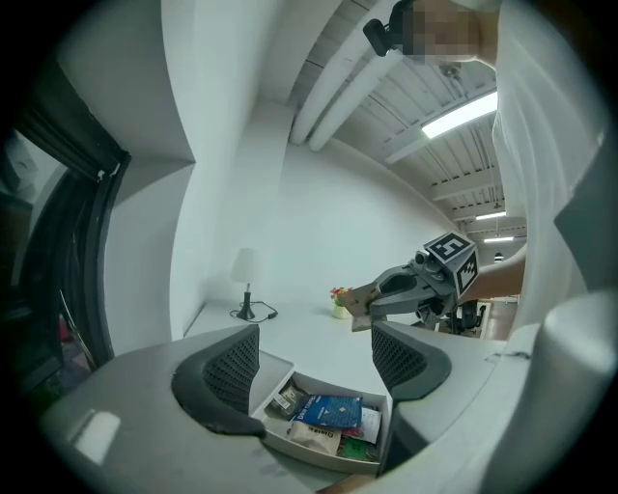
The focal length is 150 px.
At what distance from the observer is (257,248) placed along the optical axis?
1.021m

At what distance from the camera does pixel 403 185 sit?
2.138m

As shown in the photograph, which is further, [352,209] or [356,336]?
[352,209]

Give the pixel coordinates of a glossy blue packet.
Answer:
[331, 412]

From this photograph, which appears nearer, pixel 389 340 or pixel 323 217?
pixel 389 340

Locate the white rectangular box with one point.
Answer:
(323,458)

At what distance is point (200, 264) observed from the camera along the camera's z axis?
2.072 ft

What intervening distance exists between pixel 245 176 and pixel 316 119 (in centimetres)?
86.2

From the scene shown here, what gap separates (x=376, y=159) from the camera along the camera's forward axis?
1.776 meters

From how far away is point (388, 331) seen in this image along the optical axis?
2.69 inches

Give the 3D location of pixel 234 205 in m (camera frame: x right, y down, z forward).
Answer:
(-0.556, -0.308, 0.955)

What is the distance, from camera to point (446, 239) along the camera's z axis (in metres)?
0.194

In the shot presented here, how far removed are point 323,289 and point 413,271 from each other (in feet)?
4.274

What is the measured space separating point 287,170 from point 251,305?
49.64 inches

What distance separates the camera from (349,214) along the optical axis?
162.6 centimetres

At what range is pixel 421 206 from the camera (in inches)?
93.52

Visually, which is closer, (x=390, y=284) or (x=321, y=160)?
(x=390, y=284)

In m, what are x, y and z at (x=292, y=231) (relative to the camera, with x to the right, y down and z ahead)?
(-0.182, -0.166, 1.353)

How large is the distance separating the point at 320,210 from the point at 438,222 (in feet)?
10.198
